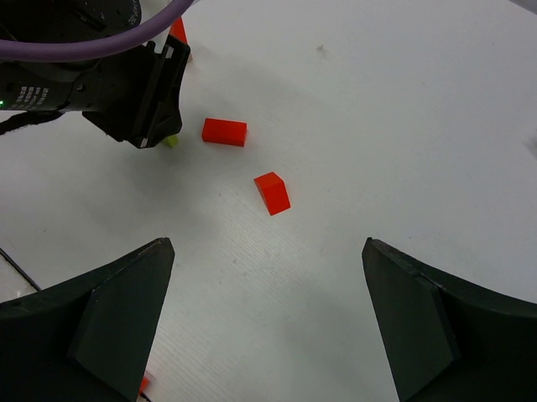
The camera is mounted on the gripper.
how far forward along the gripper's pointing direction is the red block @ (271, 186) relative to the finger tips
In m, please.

0.159

